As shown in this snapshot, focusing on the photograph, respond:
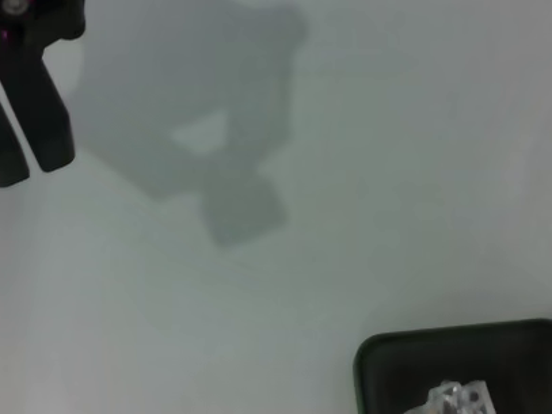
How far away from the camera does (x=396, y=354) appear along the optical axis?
24.9 cm

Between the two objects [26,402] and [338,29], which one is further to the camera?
[338,29]

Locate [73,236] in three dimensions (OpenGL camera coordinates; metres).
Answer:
(-0.068, -0.010, -0.276)

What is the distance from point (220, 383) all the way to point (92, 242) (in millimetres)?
64

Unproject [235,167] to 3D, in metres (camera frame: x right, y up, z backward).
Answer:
(-0.014, 0.013, -0.282)

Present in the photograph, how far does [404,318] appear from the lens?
0.264 m

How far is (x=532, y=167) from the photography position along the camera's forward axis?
0.910ft

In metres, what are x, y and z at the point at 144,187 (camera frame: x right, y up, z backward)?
(-0.045, 0.006, -0.281)

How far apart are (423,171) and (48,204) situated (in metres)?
0.128

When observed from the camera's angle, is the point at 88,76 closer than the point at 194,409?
No

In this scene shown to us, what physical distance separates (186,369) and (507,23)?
0.163 m

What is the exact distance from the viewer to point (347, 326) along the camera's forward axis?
264mm

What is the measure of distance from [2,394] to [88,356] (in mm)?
29

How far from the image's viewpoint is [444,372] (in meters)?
0.249

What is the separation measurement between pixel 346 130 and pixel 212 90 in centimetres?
4.9

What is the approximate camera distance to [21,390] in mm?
261

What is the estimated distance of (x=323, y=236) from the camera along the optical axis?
10.76 inches

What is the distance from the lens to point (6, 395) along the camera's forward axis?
260 millimetres

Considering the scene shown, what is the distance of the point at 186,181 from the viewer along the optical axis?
0.281 m

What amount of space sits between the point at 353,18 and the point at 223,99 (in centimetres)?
5.5
